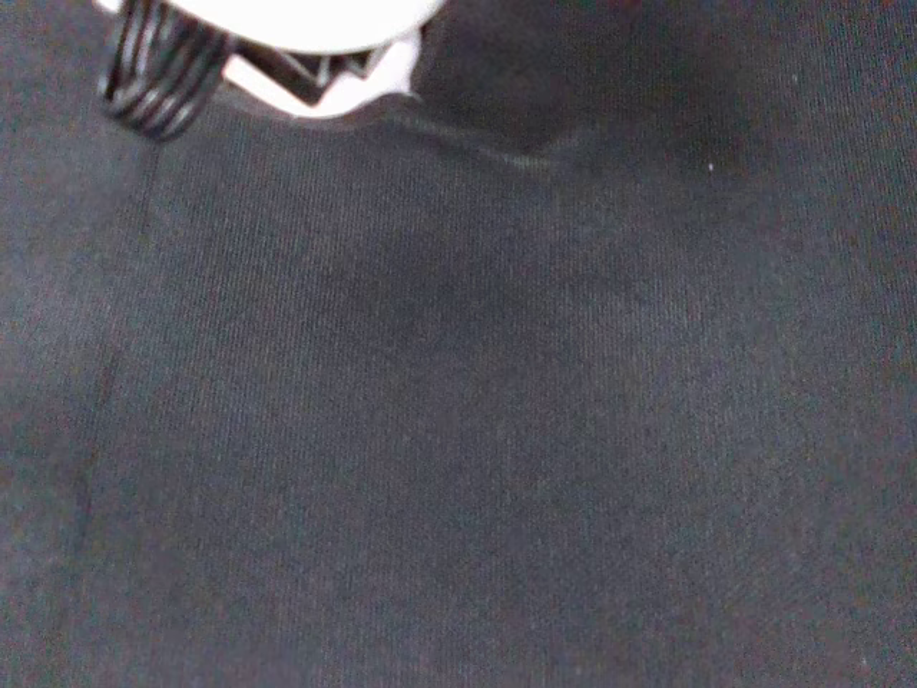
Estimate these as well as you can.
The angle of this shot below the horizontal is 68°.
